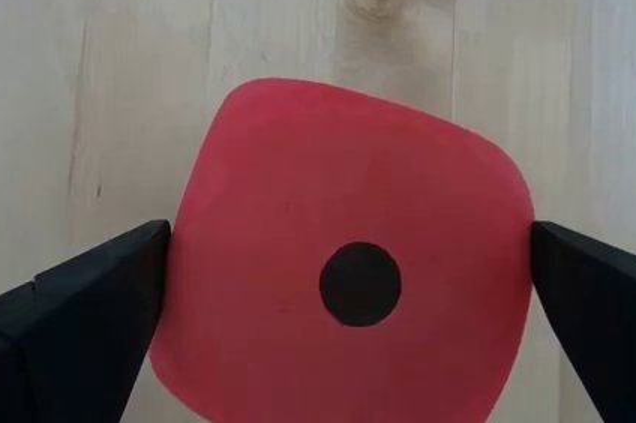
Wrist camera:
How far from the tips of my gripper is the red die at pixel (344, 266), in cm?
1.0 cm

